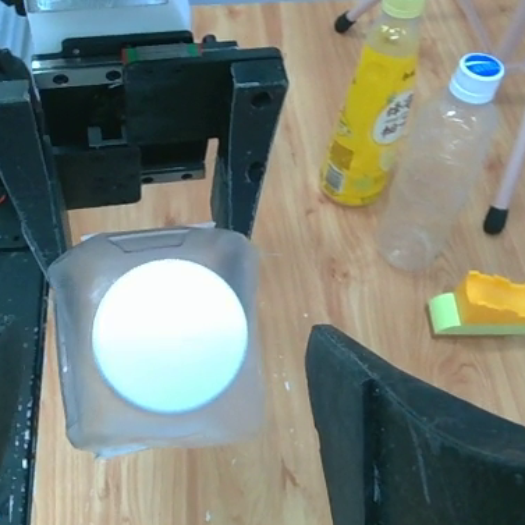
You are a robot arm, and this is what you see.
Q1. From the camera's viewpoint, on which side of the slim yellow bottle near [362, 152] is the white cap near [169, 316] not located: right or left?
A1. right

Q2. Treated as a south-up map, would the white cap near [169, 316] lie to the north of the yellow cap near [403, 0]?
A2. yes

Q3. Sliding the yellow cap near [403, 0] straight sideways out of the frame, which way is the longer trip, right or left?
A3. left

Q4. Using top-left origin pixel coordinates, which of the white cap near [169, 316] or the yellow cap near [403, 0] has the maximum vertical coordinate?
A4. the white cap

Q5. Sweeping the yellow cap near [403, 0] away from the white cap near [169, 316] means moving it which way in the image, right or left?
A5. right

Q6. Turning the picture 90 degrees anticlockwise into portrait, which half would hold the slim yellow bottle near [362, 152], the bottom or top?
A6. top

